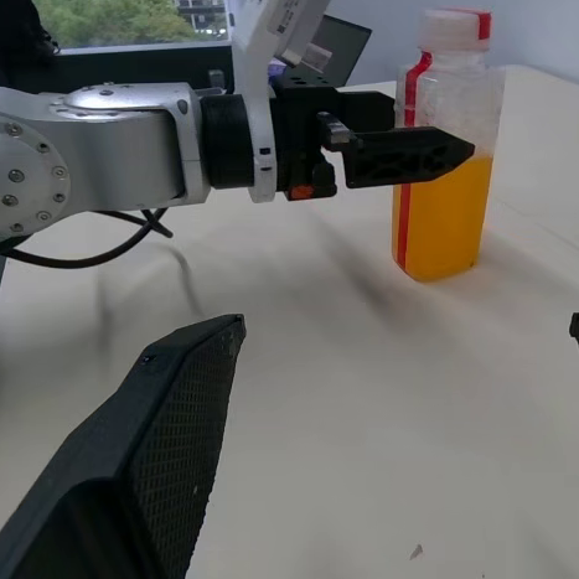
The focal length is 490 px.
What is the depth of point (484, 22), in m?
0.26
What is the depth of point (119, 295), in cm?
33.8
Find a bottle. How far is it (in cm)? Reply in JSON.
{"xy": [453, 93], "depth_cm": 26.2}
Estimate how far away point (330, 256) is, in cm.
37.7
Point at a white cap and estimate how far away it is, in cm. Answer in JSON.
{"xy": [453, 29], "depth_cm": 25.1}
